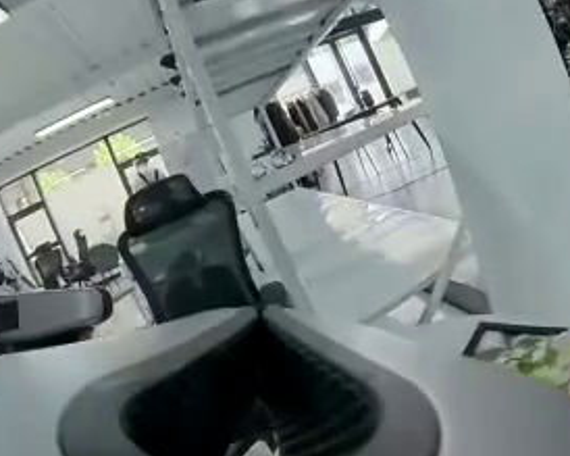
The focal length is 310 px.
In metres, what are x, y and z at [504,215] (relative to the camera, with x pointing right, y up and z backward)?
(0.464, 0.008, -0.599)

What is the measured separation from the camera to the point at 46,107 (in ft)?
10.121

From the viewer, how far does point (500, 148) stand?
52.7 centimetres

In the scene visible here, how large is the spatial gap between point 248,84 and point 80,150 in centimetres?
359.9

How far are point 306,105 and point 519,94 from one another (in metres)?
3.974

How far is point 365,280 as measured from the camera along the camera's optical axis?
946 millimetres

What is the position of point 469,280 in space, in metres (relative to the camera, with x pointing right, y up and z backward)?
(0.724, -0.228, -1.177)

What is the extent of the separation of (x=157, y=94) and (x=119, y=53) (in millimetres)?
919

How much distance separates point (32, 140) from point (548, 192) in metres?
5.333

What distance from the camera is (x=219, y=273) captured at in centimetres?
124.7

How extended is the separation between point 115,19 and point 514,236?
349.6cm

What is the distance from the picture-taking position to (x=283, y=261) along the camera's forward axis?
663 millimetres

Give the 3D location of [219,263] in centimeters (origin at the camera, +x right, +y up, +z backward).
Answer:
(-25.7, -14.4, -124.4)

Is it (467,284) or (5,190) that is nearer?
(467,284)

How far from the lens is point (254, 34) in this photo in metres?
0.886

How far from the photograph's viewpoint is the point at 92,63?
301.0cm

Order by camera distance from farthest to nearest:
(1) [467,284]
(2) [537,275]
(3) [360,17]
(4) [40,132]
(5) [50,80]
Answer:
(3) [360,17]
(4) [40,132]
(5) [50,80]
(1) [467,284]
(2) [537,275]

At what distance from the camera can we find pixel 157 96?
3997 millimetres

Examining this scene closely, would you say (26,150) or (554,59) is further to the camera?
(26,150)

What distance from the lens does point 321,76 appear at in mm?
4417

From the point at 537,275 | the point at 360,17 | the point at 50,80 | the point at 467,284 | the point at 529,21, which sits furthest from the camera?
the point at 360,17

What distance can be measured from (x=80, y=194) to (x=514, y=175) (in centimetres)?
483.5

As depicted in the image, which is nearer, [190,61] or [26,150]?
[190,61]
